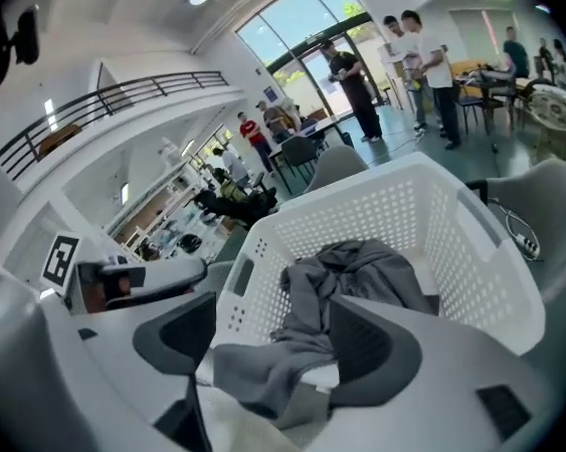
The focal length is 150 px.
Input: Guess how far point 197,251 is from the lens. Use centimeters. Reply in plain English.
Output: Maybe 243 cm.
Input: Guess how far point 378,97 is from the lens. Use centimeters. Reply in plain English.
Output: Maybe 321 cm.
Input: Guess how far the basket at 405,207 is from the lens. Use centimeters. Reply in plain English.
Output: Maybe 25 cm.
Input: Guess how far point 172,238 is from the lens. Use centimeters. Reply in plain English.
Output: Maybe 187 cm.
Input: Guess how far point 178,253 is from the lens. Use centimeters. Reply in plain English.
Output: Maybe 219 cm.
